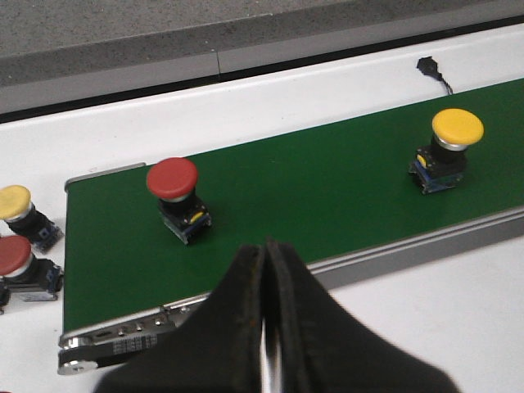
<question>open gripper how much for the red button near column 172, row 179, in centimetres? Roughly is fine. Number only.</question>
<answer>4</answer>
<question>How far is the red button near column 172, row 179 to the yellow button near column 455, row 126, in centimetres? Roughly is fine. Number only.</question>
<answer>23</answer>
